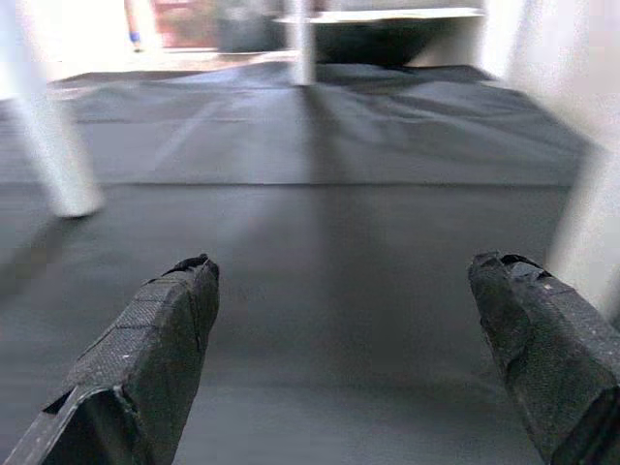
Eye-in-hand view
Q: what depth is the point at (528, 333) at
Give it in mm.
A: It's roughly 77mm from the lens.
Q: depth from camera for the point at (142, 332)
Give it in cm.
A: Its depth is about 6.9cm.
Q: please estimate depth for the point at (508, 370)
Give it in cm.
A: Estimated at 8.2cm.
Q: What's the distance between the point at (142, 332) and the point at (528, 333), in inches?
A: Somewhere around 2.8in.
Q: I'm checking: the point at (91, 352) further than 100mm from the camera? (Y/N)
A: N
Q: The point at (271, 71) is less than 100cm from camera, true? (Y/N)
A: Y
